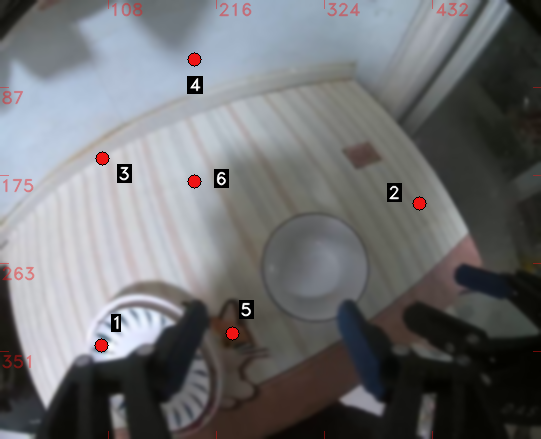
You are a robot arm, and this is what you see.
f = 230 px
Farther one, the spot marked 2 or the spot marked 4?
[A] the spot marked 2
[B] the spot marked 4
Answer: A
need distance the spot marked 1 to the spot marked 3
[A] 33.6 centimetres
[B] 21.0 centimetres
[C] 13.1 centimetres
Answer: A
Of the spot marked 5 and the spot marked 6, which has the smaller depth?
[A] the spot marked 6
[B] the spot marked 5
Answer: B
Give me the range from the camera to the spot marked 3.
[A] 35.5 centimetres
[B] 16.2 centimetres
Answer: A
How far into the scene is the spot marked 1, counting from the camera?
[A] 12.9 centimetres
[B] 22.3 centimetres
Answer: B
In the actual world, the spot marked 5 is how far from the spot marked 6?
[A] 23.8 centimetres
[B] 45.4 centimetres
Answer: A
